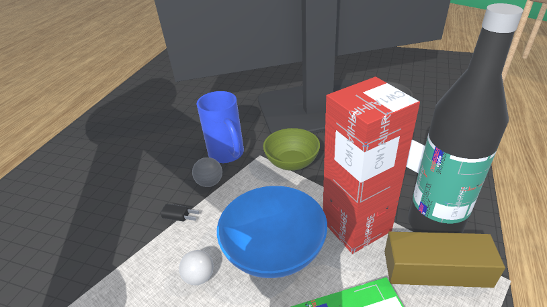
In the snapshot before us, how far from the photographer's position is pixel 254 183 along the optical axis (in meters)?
0.618

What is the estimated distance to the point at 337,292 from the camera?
449 millimetres

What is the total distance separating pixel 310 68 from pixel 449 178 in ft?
1.131

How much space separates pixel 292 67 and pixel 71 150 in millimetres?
528

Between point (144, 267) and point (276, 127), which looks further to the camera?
point (276, 127)

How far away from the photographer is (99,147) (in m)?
0.728

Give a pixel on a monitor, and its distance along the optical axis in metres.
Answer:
(292,34), 0.670 metres

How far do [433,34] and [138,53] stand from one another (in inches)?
88.47

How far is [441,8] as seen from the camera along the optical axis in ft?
2.309

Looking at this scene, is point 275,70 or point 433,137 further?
point 275,70

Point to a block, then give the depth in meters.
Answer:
(443, 259), 0.434 meters

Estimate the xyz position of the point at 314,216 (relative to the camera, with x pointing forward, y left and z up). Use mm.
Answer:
(517, -57, -87)

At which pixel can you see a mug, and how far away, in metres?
(221, 126), 0.617 metres

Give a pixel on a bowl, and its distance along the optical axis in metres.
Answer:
(291, 148), 0.673 metres

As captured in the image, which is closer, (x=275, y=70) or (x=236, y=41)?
(x=236, y=41)

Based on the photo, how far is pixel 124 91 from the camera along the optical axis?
0.893 metres

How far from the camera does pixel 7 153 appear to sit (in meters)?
1.772

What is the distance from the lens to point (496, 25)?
341mm

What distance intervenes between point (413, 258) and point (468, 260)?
0.062 m

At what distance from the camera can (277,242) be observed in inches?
20.42

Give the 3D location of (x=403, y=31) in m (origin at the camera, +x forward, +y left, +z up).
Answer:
(0.717, -0.251, 0.235)
